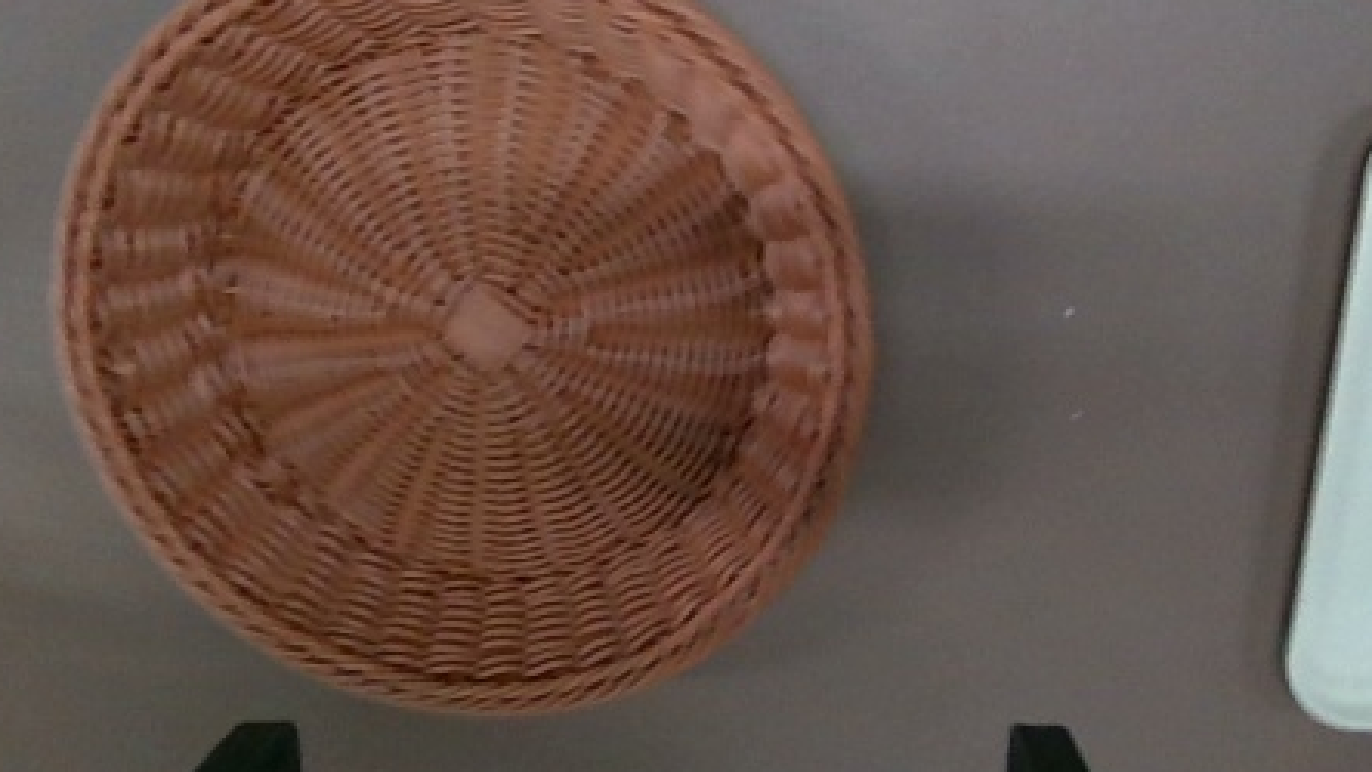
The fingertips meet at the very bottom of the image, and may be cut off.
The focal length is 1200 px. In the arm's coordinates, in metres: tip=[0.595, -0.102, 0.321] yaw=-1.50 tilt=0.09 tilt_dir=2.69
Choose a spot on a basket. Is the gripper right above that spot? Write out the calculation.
Basket: at (471, 313)
Where the gripper would land: (753, 301)
Offset right in the picture ≈ -0.110 m
Offset up in the picture ≈ -0.004 m
Picture right, in the arm's axes = (cos(yaw), sin(yaw)) = (cos(-1.50), sin(-1.50)) = (0.071, -0.997)
Picture up, in the arm's axes = (-sin(yaw), cos(yaw)) = (0.997, 0.071)
Move = offset right × picture right + offset up × picture up = -0.110 × (0.071, -0.997) + (-0.004) × (0.997, 0.071) = (-0.012, 0.109) m
Target = tip + move = (0.595, -0.102) + (-0.012, 0.109) = (0.583, 0.007) m
Distance to move = √((-0.012)² + 0.109²) = 0.110 m
Lined up (within 0.02 m)? 0.110 ≥ 0.02, so no
